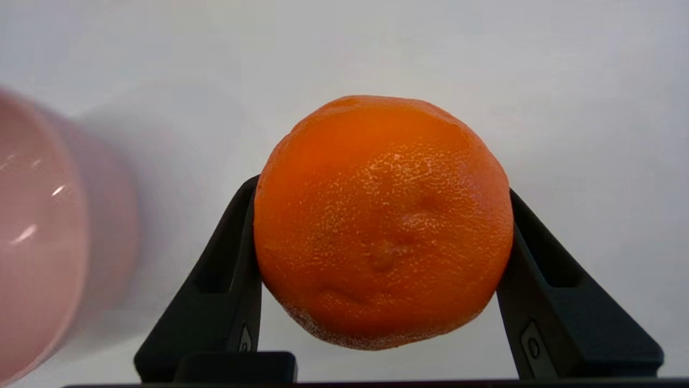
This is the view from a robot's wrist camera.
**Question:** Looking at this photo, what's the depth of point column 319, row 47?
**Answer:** about 21.1 cm

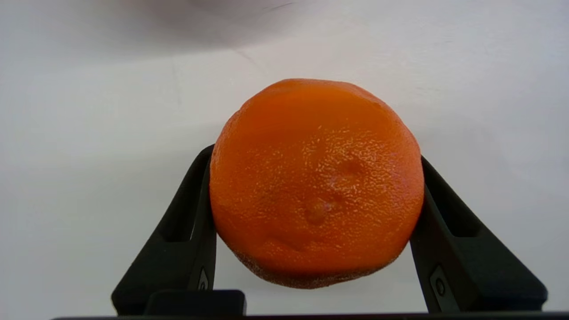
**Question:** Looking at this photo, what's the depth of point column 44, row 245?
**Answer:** about 19.7 cm

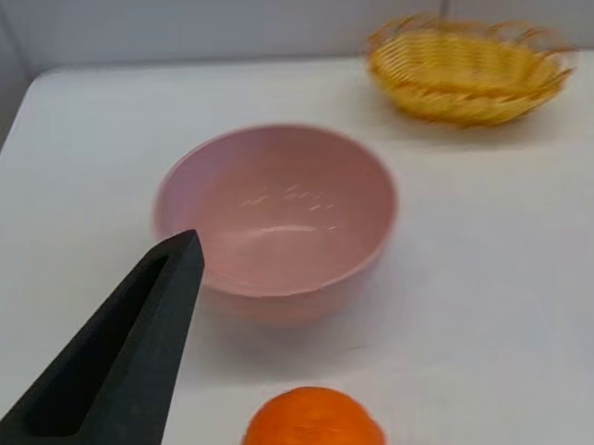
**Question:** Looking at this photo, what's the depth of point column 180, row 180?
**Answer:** about 40.7 cm

